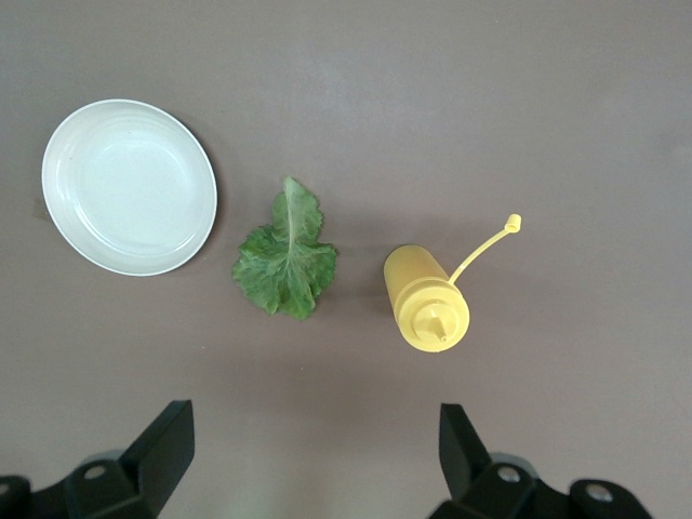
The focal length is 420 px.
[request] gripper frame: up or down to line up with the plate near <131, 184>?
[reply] up
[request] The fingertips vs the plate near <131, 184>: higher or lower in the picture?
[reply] lower
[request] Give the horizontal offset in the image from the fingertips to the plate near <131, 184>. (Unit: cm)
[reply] left by 24.1 centimetres
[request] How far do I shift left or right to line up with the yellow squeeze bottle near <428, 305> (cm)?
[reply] right by 7.9 centimetres
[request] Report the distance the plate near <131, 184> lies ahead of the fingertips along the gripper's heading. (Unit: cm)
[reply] ~34.2 centimetres
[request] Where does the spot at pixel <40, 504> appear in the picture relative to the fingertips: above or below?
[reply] below
